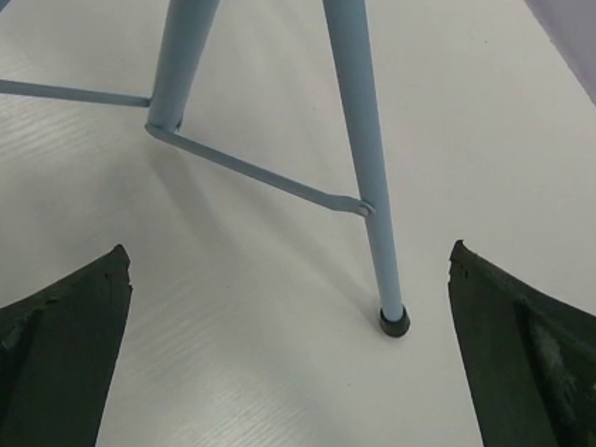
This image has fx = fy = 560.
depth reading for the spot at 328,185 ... 397 mm.
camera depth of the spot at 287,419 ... 353 mm.
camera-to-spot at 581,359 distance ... 79 mm.
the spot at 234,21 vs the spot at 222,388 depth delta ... 58 mm.
